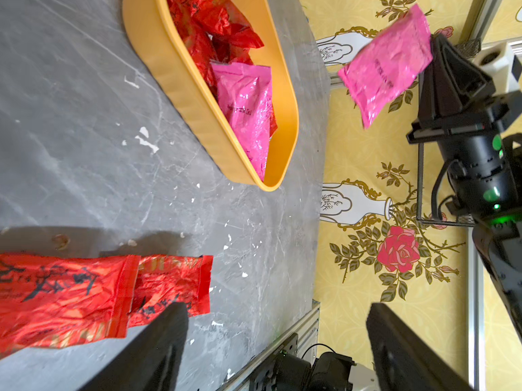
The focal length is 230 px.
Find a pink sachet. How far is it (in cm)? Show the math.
Location: (386, 65)
Edges: (353, 99), (428, 28)
Apparent size = sqrt((428 - 353)**2 + (99 - 28)**2) = 103 px
Actual size ~ 9.6 cm
Distance from the camera = focal length * actual size / apparent size = 230 * 9.6 / 103 = 21.4 cm
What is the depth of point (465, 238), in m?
0.610
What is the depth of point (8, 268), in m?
0.125
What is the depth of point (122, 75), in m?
0.193
